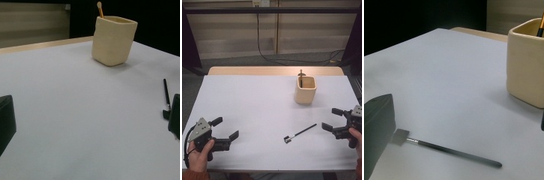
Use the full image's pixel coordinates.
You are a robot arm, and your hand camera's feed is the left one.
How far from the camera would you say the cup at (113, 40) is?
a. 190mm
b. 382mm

b

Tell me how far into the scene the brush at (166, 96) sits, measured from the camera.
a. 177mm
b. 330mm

b

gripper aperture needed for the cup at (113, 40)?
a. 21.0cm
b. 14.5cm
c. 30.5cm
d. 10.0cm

d

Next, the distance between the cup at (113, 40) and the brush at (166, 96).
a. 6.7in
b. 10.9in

a

